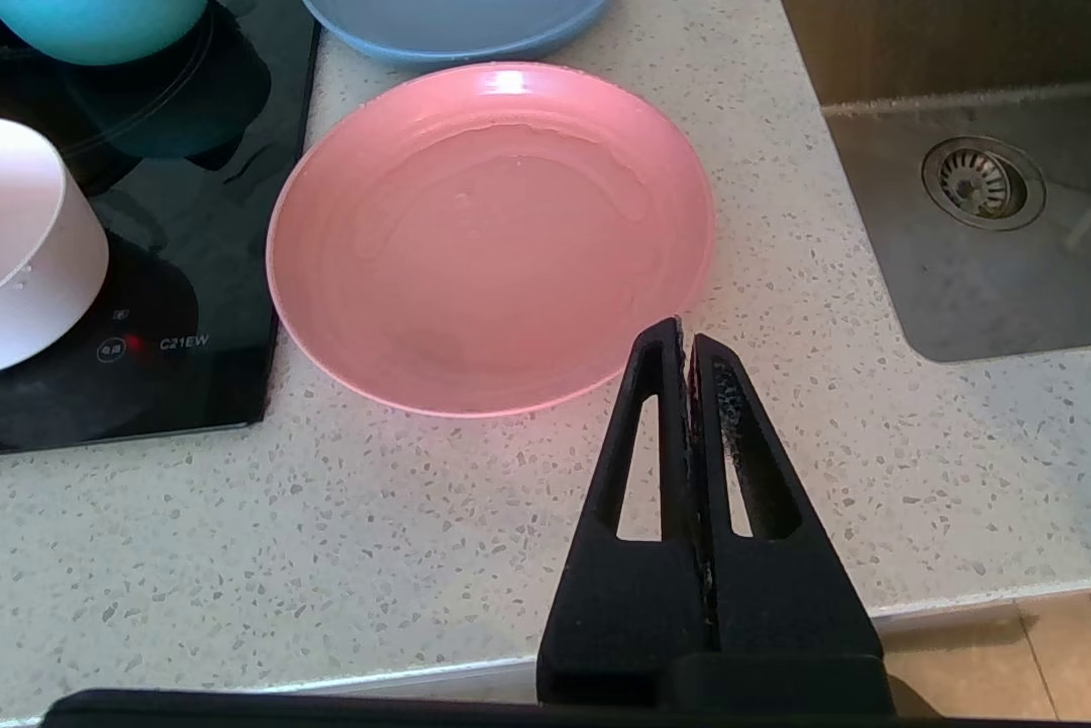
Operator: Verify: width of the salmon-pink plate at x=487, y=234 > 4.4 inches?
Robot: Yes
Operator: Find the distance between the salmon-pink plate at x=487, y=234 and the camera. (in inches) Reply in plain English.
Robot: 13.2 inches.
